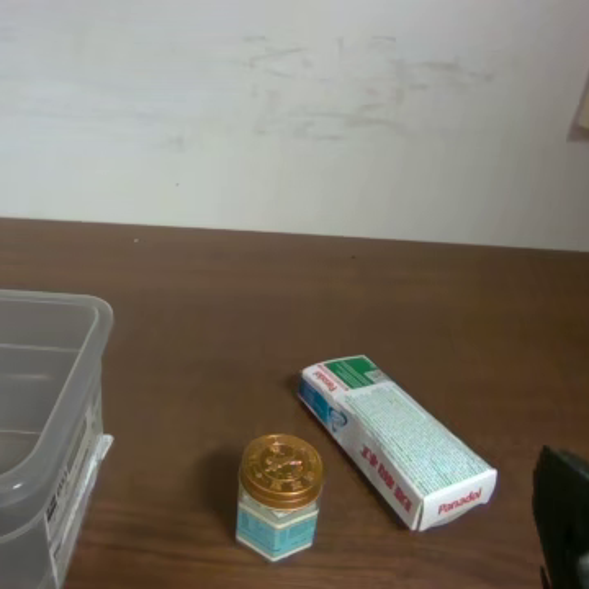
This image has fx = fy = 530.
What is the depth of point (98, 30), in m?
0.523
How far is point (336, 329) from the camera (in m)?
0.453
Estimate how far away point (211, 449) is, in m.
0.328
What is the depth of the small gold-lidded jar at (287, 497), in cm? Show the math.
Physical size ≈ 3.7 cm
Edges: (240, 495), (318, 499)
Size in pixels = √((318 − 240)² + (499 − 495)²) = 78 px
Depth = focal length × physical size / size in pixels = 530 × 3.7 / 78 = 25.1 cm
